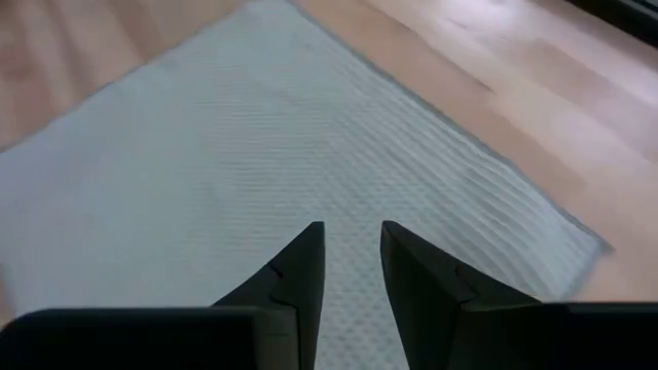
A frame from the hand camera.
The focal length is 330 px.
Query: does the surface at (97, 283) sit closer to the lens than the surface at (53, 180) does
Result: yes
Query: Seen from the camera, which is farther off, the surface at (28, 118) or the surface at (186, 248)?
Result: Farther: the surface at (28, 118)
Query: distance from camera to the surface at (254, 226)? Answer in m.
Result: Maybe 0.249 m.
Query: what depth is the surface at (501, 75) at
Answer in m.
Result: The surface at (501, 75) sits about 0.282 m away.
